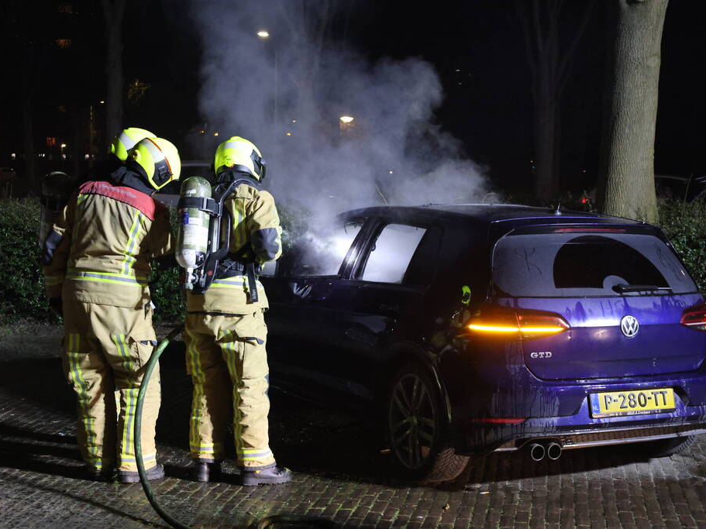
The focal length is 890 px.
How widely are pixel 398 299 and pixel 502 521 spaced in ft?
4.31

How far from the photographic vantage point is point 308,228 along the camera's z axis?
630 cm

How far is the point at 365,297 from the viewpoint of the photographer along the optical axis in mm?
5210

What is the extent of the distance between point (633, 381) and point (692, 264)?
4071mm

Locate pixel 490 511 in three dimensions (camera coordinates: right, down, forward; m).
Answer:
(0.69, 1.24, 4.45)

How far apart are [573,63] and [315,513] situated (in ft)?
60.5

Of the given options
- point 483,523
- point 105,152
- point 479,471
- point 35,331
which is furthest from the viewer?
point 105,152

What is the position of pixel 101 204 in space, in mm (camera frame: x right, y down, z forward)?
(-1329, -316, 4733)

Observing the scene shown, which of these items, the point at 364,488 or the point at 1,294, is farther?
the point at 1,294

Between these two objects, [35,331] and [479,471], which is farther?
[35,331]

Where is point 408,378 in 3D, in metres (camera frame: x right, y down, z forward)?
(0.30, 0.62, 4.85)

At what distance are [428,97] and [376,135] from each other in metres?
1.33

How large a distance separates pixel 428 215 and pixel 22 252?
5824 millimetres

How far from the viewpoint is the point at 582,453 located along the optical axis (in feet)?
17.8

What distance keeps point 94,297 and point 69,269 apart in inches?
10.6

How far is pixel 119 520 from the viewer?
171 inches

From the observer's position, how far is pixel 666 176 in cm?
1677

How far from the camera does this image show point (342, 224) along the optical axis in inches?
235

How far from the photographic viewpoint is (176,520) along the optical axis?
14.2 ft

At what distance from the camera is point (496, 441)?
4341 mm

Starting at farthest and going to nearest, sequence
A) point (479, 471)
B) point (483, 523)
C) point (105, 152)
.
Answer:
1. point (105, 152)
2. point (479, 471)
3. point (483, 523)

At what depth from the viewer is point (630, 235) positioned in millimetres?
4789

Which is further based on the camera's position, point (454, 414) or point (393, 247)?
point (393, 247)
